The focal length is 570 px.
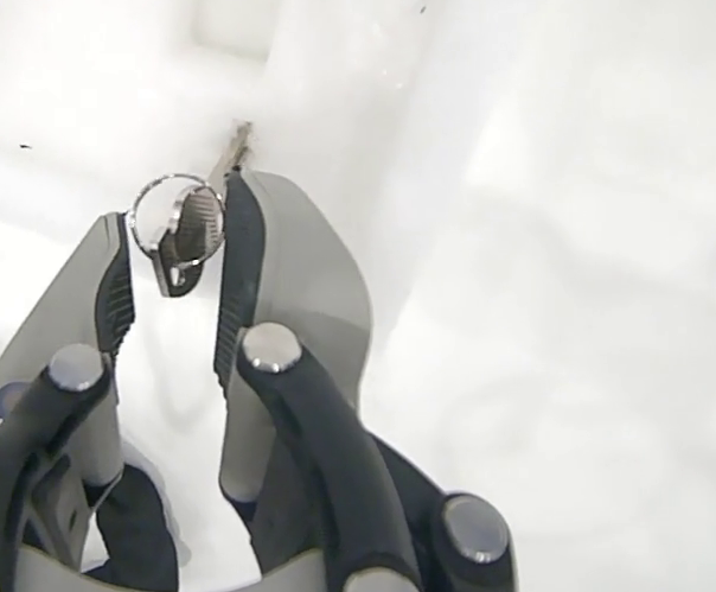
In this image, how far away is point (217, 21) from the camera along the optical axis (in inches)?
4.55

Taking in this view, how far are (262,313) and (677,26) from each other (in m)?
0.118

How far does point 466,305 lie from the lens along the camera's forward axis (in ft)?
0.595

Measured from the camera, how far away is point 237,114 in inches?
4.90

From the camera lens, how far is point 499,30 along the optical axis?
0.140m

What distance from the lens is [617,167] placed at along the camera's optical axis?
157 mm

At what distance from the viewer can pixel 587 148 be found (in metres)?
0.155

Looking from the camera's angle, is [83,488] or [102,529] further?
[102,529]

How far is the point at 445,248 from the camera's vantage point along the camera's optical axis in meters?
0.173

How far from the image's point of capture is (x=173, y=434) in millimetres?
226

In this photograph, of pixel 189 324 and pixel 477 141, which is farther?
pixel 189 324

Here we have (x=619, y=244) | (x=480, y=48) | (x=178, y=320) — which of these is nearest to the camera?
(x=480, y=48)

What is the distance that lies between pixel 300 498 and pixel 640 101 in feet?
0.413

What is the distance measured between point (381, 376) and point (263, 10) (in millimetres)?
124

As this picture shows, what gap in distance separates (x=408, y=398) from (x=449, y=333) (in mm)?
29

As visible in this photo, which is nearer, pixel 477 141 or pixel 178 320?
pixel 477 141

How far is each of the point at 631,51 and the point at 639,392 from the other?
3.86 inches

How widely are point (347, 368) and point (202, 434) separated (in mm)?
154

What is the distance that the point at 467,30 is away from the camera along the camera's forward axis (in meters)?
0.139

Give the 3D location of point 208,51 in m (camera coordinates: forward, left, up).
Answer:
(0.118, 0.033, 0.054)

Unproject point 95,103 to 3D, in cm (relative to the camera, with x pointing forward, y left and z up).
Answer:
(12.5, 6.4, 4.7)

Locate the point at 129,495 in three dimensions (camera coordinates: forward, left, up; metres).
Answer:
(0.224, 0.092, -0.082)

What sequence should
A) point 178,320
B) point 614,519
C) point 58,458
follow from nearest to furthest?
point 58,458 → point 178,320 → point 614,519
